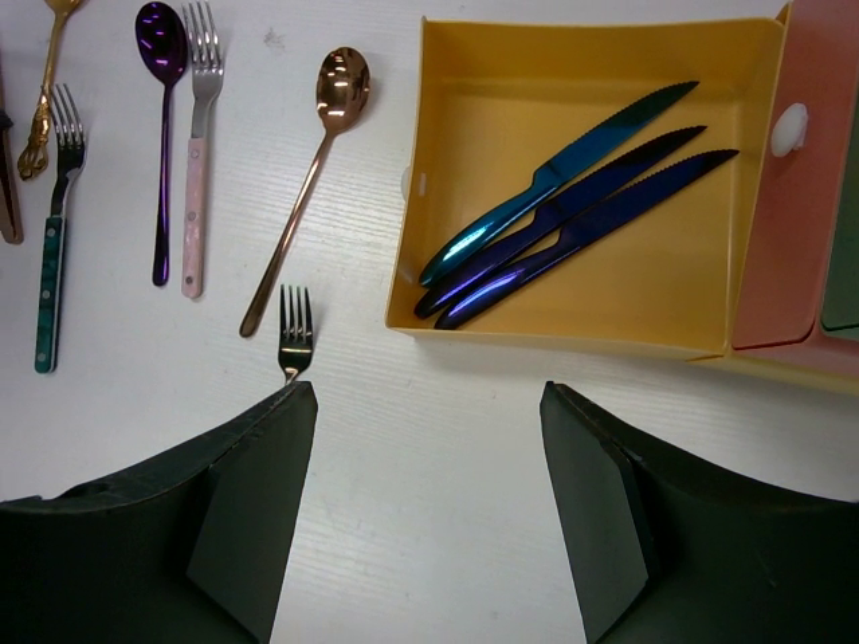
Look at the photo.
1. Suppose the purple spoon near 163,40 stays put and the gripper edges left from the camera's view. Does the gap between them shrink?
yes
2. Would pulling the teal knife near 612,133 to the left bring it closer to the centre of the photo?
yes
3. Excluding the object nearer the left edge of the view, which one remains, the purple spoon near 163,40 or the teal knife near 612,133?
the teal knife
